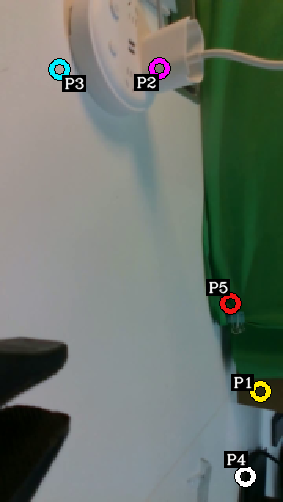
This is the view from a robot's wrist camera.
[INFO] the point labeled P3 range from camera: 35cm
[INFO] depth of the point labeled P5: 67cm
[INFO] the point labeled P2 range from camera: 40cm
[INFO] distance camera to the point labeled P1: 76cm
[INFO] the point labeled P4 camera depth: 81cm
